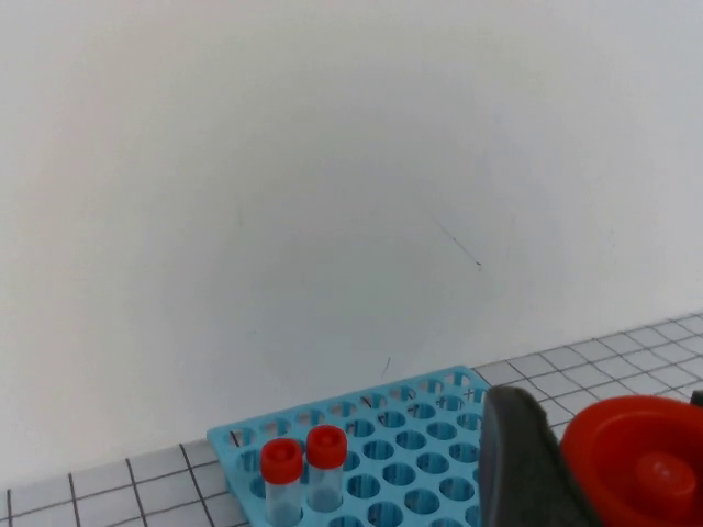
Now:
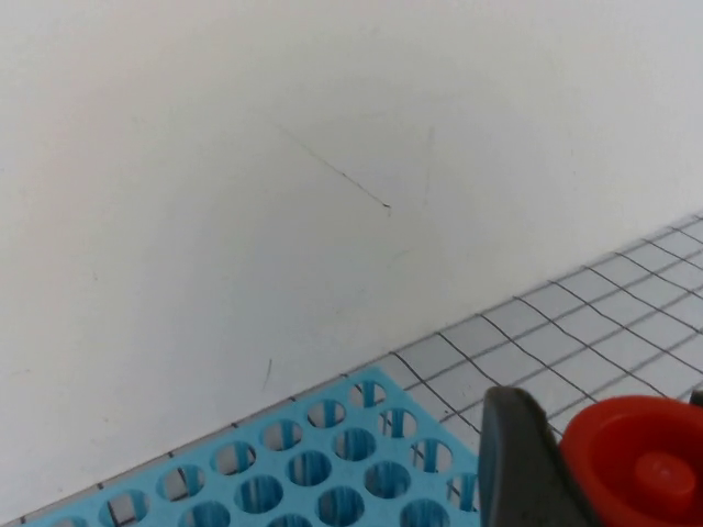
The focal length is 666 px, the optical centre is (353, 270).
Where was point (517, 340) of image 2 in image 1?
[564, 371]
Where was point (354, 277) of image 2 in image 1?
[451, 305]
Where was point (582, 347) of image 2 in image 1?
[612, 380]
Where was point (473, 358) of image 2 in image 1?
[530, 378]
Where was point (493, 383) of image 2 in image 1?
[544, 395]
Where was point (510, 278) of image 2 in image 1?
[560, 328]
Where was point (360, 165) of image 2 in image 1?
[465, 229]
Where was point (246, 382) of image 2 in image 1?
[372, 368]
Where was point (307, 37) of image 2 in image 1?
[443, 147]
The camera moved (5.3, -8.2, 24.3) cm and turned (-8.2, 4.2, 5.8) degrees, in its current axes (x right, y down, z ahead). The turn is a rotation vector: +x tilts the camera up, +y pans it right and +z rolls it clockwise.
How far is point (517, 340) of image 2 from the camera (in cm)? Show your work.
Match in image 1: (564, 371)
Lens distortion: small
Corrected for the turn = (564, 371) rotated by (8.2, -4.2, -5.8) degrees = (514, 255)
Parallax in y = 255 − 340 = -85 px
Pixels from centre = 255 − 270 = -15 px
Depth = (focal length × move down − pixels from centre × move ahead) ÷ parallax = (666 × (-8.2) − (-15) × 24.3) ÷ (-85) = (-5461.2 − (-364.5)) ÷ (-85) = -5096.7 ÷ (-85) = 60.0 cm
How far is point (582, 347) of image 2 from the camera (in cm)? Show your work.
Match in image 1: (612, 380)
Lens distortion: small
Corrected for the turn = (612, 380) rotated by (8.2, -4.2, -5.8) degrees = (560, 259)
Parallax in y = 259 − 347 = -88 px
Pixels from centre = 259 − 270 = -11 px
Depth = (focal length × move down − pixels from centre × move ahead) ÷ parallax = (666 × (-8.2) − (-11) × 24.3) ÷ (-88) = (-5461.2 − (-267.3)) ÷ (-88) = -5193.9 ÷ (-88) = 59.0 cm
